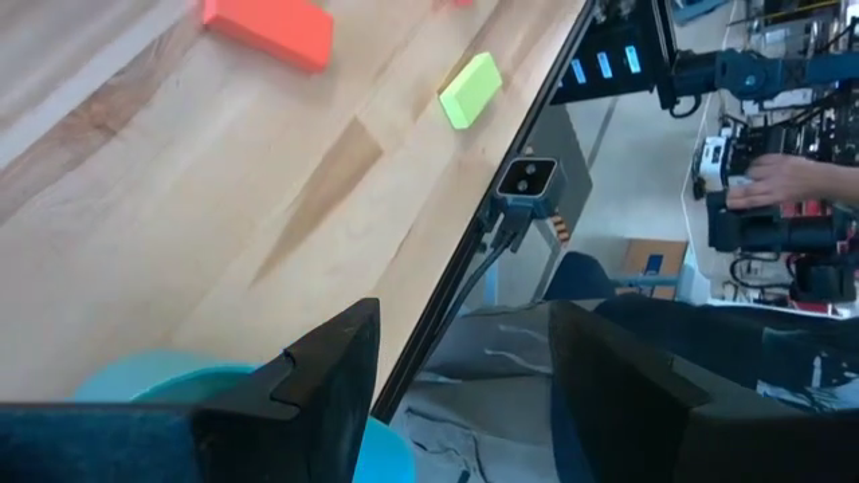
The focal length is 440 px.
Going to the orange block @ (x=285, y=27) and then back again, does the gripper move leftward first, in the camera's view? yes
In a pixel editor, which arrow, right or left, would you hold to drag a marker placed on the green block @ (x=466, y=95) over to the orange block @ (x=285, y=27)? left
Would the orange block @ (x=285, y=27) need a longer hook than the green block @ (x=466, y=95) to pull it in to the camera? no
Suppose one were moved onto the camera's line of sight to the other, both keeping their distances. Which of the green block @ (x=466, y=95) or the orange block @ (x=285, y=27) would be blocked? the green block
